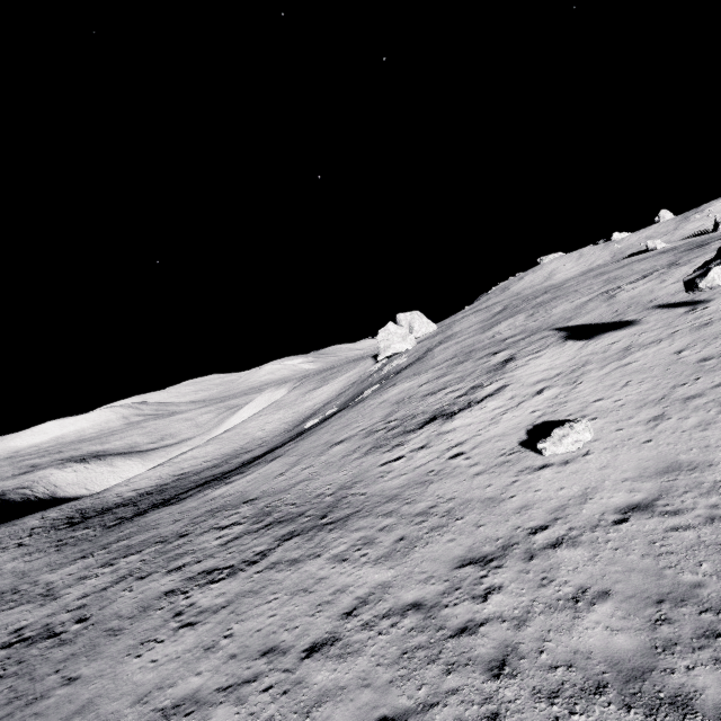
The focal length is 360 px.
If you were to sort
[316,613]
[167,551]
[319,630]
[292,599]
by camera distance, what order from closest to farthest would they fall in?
1. [319,630]
2. [316,613]
3. [292,599]
4. [167,551]

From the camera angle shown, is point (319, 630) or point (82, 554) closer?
point (319, 630)

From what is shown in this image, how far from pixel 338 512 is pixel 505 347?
1948cm

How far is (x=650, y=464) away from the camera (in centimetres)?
1002

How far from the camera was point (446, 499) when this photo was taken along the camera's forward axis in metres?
12.7

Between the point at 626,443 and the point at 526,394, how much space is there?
685 centimetres

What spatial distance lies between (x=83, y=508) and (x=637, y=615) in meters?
60.5

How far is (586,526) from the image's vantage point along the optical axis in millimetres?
8961

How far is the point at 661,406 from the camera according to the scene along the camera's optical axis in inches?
486

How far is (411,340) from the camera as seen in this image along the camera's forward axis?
61.2m

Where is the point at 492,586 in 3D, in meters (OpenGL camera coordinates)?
(3.09, -5.28, -8.42)

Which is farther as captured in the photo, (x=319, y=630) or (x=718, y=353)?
(x=718, y=353)

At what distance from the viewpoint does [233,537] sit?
17.3m

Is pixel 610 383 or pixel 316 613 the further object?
pixel 610 383

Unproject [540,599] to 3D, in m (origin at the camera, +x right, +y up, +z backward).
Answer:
(3.79, -5.05, -7.61)

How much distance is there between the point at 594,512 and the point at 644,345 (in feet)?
39.3

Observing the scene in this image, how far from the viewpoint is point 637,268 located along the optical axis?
111 feet

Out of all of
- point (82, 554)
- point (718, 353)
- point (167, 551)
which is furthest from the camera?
point (82, 554)

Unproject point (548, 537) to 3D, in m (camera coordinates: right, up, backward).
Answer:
(4.75, -4.49, -9.12)

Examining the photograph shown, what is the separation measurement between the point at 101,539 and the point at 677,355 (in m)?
38.9

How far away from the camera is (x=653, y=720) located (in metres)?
5.11

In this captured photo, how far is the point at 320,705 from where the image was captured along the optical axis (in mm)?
7273

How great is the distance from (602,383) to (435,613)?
12.4 m
